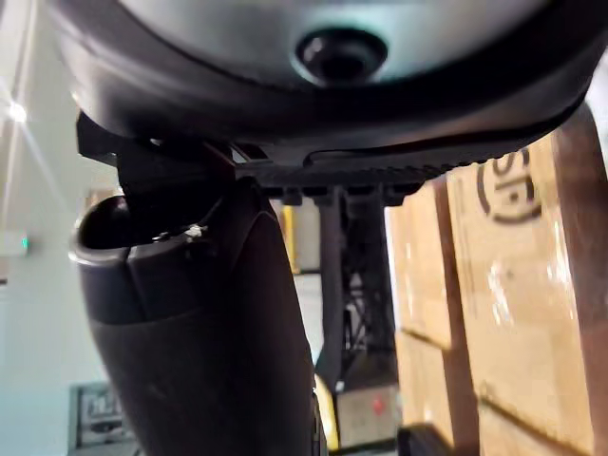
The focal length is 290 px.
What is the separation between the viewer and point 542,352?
0.794 ft

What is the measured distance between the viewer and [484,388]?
301mm

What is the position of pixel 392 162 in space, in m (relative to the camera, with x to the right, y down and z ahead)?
(0.020, -0.017, 0.071)

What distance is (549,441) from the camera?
0.23 m

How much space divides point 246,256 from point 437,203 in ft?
1.19

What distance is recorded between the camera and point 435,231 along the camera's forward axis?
37.8 cm

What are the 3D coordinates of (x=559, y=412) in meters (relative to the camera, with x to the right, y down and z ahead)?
(0.198, 0.143, 0.224)

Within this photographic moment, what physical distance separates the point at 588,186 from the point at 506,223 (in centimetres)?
7.0

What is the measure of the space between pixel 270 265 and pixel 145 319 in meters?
0.03

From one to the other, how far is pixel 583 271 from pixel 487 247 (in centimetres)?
8.6

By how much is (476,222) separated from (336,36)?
322mm

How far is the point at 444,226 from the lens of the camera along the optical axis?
1.188 feet

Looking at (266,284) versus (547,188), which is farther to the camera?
(547,188)

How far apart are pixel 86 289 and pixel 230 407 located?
0.124ft

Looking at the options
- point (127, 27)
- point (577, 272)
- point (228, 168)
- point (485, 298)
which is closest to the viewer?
point (127, 27)

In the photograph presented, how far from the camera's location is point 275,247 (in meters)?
0.07

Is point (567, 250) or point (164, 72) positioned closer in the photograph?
point (164, 72)

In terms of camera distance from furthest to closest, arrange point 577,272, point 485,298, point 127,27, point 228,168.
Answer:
point 485,298
point 577,272
point 228,168
point 127,27

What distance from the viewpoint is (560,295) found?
22.7 centimetres

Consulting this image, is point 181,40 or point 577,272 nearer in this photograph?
point 181,40

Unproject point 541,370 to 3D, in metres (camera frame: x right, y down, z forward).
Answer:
(0.197, 0.117, 0.244)

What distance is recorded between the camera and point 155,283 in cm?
5.0

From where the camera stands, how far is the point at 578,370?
214 millimetres
